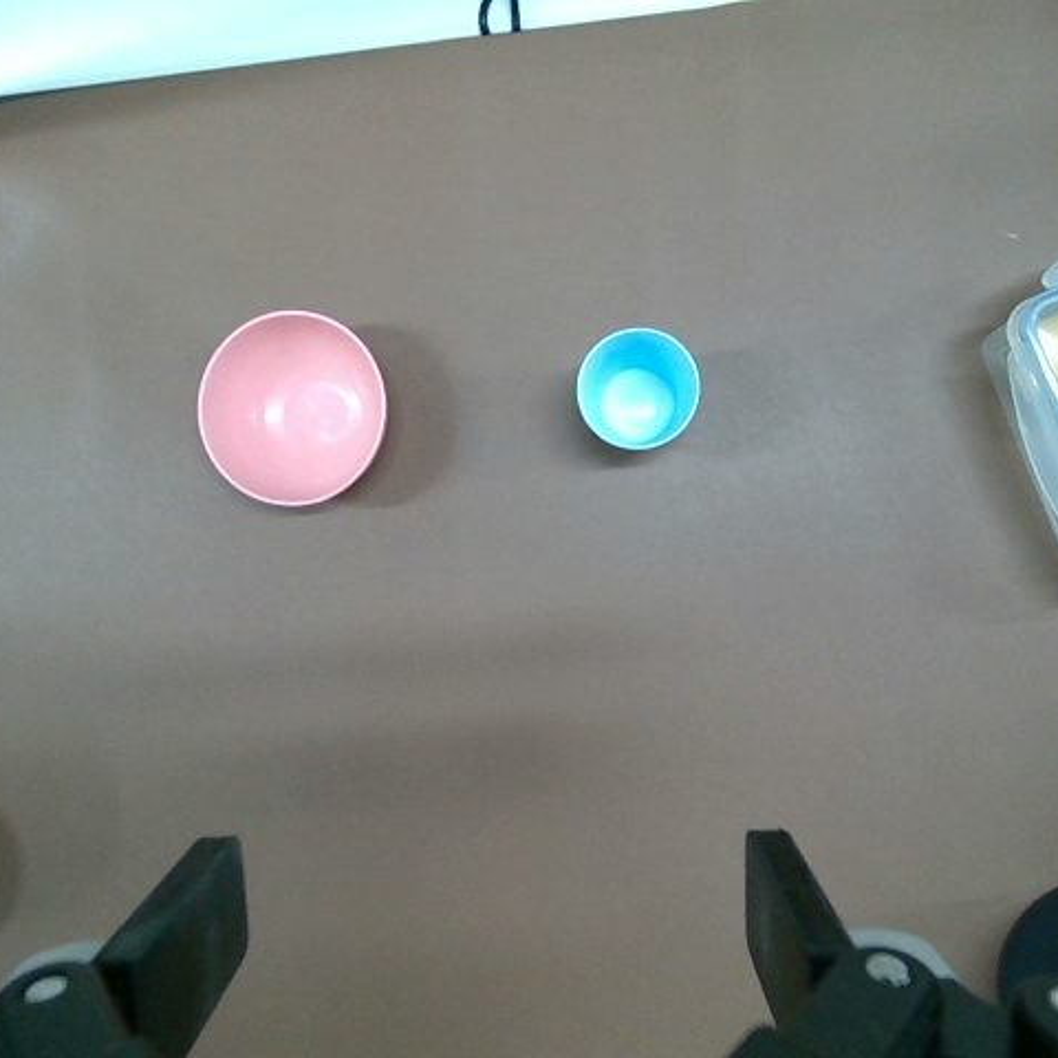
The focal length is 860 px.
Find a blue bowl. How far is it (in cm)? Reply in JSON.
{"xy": [640, 380], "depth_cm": 60.2}
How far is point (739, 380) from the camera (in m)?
0.608
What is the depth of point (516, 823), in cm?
62.9
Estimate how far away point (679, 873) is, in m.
0.617
